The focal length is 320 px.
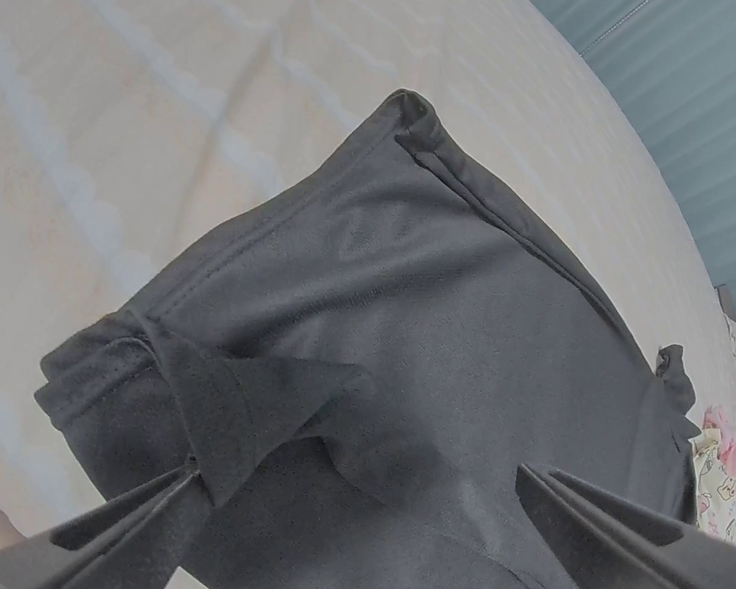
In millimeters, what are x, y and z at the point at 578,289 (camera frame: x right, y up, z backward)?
(184, 6, -254)

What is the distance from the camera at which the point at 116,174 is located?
0.116 m

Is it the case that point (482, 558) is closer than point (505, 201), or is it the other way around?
point (482, 558)

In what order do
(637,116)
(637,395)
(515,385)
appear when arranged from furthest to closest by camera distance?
(637,116), (637,395), (515,385)

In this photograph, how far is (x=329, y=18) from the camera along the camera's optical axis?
228 millimetres

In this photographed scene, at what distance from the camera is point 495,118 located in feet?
0.930

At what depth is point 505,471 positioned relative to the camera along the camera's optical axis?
16.0 centimetres

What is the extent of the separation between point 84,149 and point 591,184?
0.493 meters

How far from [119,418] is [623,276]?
1.531ft

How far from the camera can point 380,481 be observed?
12.5 cm

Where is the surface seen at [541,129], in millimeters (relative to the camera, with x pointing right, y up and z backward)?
(205, 198, -335)

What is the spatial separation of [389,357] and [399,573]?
0.099 metres

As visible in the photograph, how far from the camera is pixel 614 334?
0.887 feet

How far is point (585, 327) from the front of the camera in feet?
0.801

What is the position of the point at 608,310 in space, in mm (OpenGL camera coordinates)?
(227, -12, -262)

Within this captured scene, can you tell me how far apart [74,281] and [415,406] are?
15.3cm

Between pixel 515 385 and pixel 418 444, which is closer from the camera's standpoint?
pixel 418 444

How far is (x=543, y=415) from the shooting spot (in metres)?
0.188

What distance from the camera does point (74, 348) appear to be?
8.3 cm

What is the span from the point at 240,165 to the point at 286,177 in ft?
0.077

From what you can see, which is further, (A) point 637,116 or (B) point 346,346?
(A) point 637,116

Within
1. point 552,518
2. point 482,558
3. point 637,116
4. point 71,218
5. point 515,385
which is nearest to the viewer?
point 552,518
